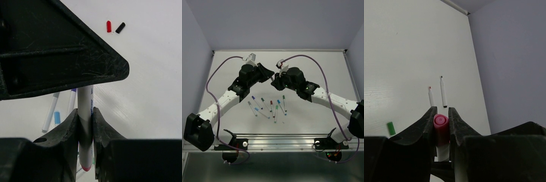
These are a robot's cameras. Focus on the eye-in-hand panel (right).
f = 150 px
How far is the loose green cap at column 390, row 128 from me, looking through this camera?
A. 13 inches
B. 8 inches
A
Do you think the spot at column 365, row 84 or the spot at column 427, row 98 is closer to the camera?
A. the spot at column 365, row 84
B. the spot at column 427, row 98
A
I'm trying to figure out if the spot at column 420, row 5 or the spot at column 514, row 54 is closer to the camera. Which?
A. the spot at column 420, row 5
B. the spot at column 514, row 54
A
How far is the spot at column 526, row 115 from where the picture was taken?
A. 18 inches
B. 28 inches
B
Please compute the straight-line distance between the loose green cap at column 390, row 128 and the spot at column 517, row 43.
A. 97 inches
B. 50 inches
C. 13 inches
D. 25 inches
D
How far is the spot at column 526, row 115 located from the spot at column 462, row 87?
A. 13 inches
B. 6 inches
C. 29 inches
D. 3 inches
A
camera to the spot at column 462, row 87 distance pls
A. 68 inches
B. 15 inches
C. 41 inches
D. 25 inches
D
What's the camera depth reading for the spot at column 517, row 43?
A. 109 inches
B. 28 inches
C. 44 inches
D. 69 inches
B
